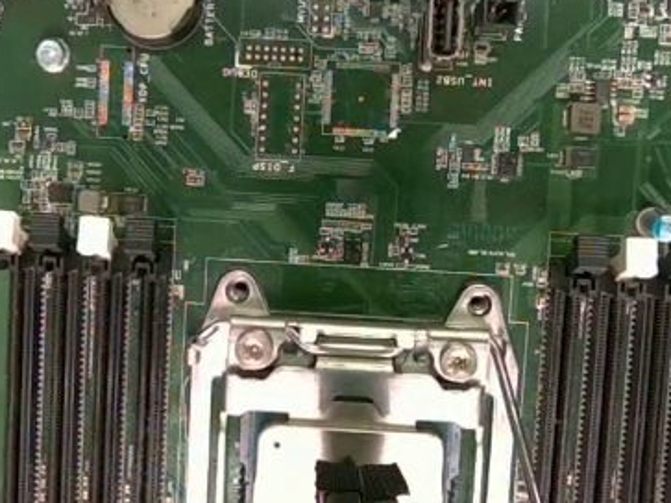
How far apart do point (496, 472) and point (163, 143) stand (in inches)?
4.28

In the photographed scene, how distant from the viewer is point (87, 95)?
16.7cm

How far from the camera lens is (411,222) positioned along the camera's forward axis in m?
0.170

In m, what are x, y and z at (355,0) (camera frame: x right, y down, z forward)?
(0.005, -0.058, 0.165)

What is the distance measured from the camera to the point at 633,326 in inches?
6.62

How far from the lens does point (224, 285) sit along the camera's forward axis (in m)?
0.170

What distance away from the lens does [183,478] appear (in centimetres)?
17.5

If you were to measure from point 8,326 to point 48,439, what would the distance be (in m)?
0.028

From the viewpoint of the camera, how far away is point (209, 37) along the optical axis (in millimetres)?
165

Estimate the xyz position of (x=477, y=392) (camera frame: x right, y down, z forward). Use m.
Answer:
(0.032, 0.032, 0.168)

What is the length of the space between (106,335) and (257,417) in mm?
40

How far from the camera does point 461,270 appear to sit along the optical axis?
0.561 feet

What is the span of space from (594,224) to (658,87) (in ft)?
0.113

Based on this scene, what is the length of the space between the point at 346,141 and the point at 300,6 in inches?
1.29

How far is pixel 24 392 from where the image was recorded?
6.73 inches

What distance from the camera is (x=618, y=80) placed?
0.167 metres

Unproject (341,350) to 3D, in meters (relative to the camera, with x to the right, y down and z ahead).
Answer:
(0.001, 0.022, 0.167)

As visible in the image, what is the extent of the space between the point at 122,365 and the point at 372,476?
0.064 metres
